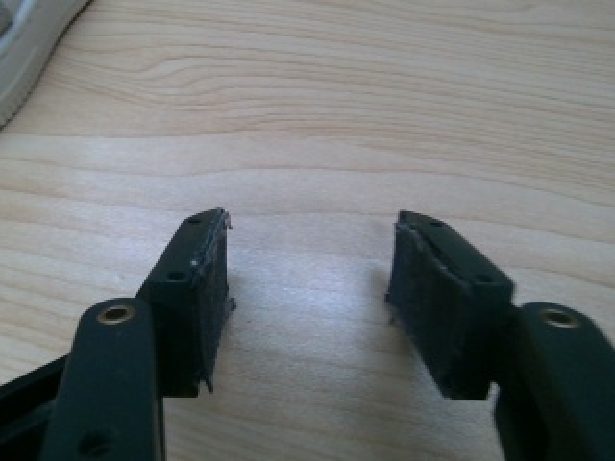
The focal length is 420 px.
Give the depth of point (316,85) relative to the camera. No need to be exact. Approx. 15cm.
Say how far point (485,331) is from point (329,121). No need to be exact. Approx. 9cm.
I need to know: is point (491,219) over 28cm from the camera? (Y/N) N.
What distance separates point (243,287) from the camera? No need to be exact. Approx. 11cm.
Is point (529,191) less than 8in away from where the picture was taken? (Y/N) Y.
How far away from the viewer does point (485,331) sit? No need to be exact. Approx. 7cm.
